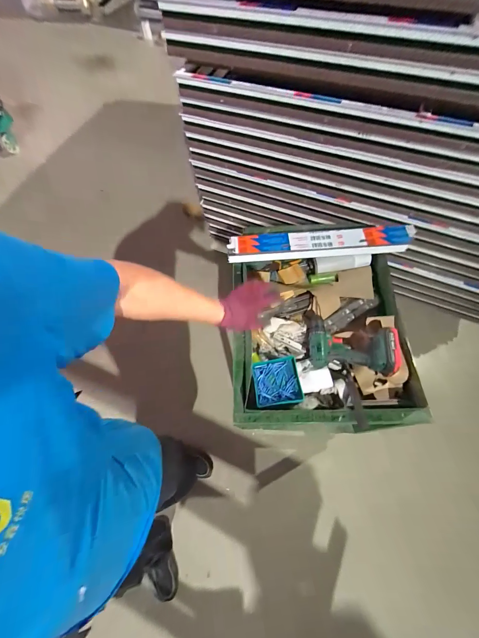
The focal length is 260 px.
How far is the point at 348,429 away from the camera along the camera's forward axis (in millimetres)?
1134

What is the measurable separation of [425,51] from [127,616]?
2362 mm

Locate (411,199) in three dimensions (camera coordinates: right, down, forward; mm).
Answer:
(687, -478, 1052)

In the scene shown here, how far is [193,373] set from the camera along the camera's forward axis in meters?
1.47

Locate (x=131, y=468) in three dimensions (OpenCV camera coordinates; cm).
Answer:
(-18.2, 25.2, 44.4)

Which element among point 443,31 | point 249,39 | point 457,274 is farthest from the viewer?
point 457,274

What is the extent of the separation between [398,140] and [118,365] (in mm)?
1568

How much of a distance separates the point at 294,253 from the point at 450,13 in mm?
768

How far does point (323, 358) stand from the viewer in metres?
0.72

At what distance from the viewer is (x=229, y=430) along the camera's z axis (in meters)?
1.40

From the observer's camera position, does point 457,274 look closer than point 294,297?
No

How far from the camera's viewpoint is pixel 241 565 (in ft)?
3.60

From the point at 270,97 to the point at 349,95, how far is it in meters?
0.27

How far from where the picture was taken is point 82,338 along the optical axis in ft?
1.05

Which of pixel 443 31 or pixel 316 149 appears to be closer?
pixel 443 31

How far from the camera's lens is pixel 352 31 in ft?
2.40

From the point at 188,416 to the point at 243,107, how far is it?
1419mm

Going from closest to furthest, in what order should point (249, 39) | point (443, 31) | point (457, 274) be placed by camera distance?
point (443, 31) → point (249, 39) → point (457, 274)

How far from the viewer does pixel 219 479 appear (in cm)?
125.4

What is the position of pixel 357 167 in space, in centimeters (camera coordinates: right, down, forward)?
(46.2, -59.4, 103.0)

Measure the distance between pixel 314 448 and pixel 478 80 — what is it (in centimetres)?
142.0

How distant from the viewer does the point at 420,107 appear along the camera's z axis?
833mm

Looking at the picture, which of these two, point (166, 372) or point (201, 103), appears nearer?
point (201, 103)
